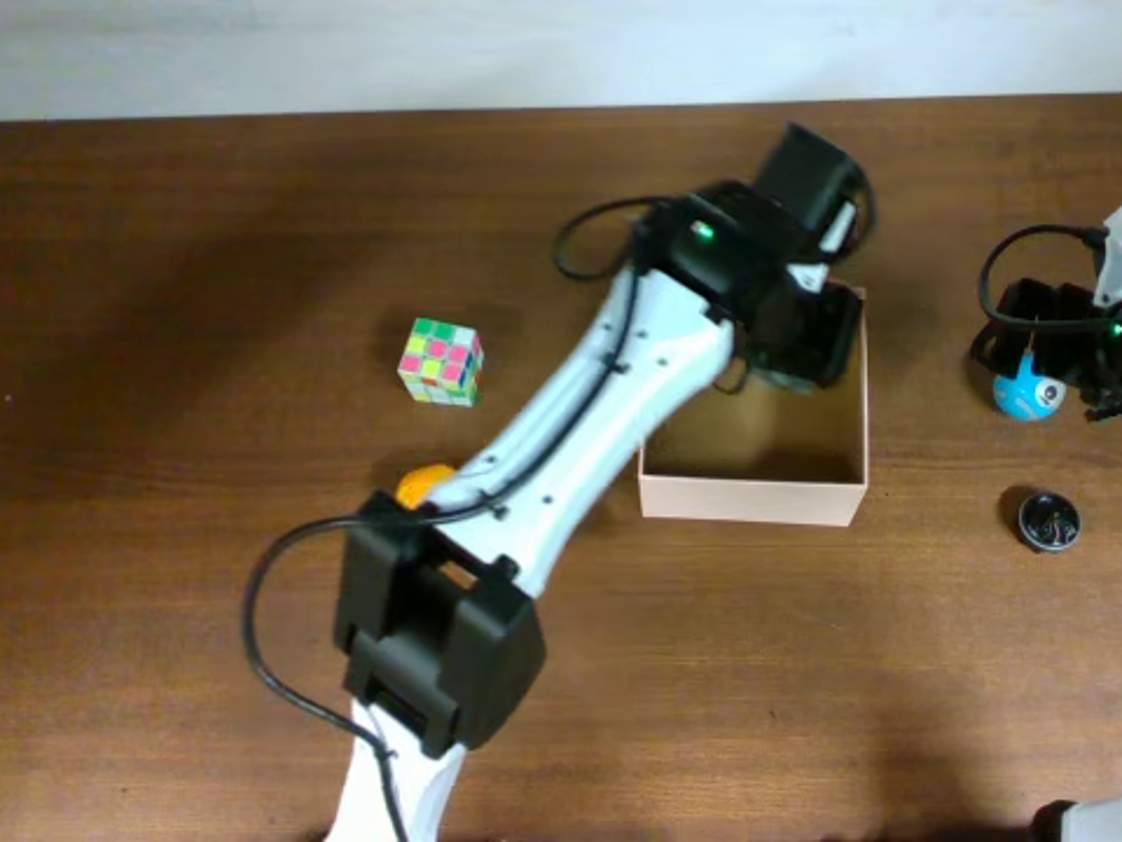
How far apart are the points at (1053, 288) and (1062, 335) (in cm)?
3.6
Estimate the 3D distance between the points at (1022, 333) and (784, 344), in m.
0.16
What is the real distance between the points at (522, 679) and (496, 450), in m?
0.12
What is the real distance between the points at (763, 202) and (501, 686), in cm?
30.6
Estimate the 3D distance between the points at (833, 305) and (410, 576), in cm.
34.2
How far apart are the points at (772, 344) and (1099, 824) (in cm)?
35.5
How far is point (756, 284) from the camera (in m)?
0.55
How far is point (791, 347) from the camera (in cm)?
72.6
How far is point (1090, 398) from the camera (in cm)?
73.1
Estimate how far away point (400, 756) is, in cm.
55.8
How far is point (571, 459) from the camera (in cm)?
50.5
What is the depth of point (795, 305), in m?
0.68
